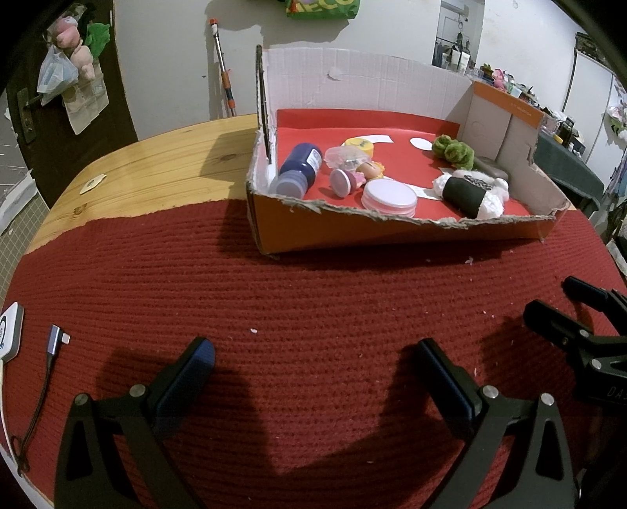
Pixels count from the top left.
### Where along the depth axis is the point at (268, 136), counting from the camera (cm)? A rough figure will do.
roughly 19 centimeters

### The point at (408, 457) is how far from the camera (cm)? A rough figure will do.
roughly 8 centimeters

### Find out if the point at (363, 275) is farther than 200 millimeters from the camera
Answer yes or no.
no

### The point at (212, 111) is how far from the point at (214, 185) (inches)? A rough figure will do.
roughly 51 inches

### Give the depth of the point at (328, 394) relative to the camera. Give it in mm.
roughly 98 millimeters

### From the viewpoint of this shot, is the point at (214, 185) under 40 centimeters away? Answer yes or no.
yes

